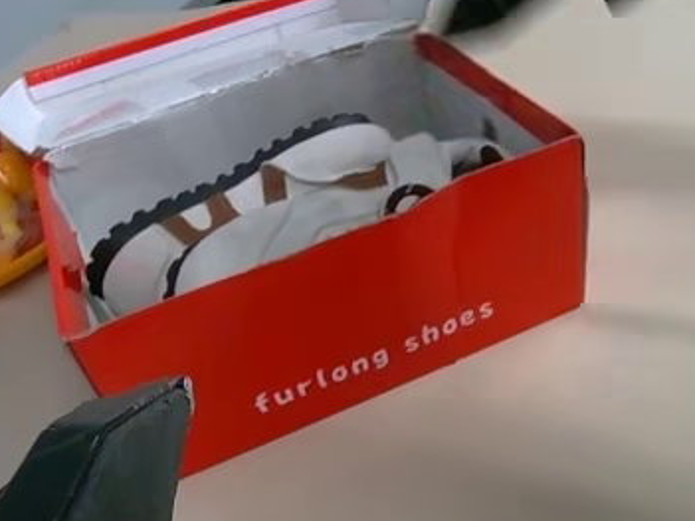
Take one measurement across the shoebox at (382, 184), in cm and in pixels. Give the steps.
True size ≈ 20.0 cm
Endpoints: (52, 291), (566, 125)
Size in the image = √((566 − 52)² + (291 − 125)²) = 540 px
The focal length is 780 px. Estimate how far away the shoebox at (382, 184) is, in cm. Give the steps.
Distance = focal length × true size / size in the image = 780 × 20.0 / 540 = 28.9 cm
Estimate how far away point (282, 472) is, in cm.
29.7
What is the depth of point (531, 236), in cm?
29.9
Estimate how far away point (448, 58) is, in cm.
36.5
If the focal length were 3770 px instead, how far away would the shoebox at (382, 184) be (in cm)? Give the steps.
Distance = focal length × true size / size in the image = 3770 × 20.0 / 540 = 139.6 cm
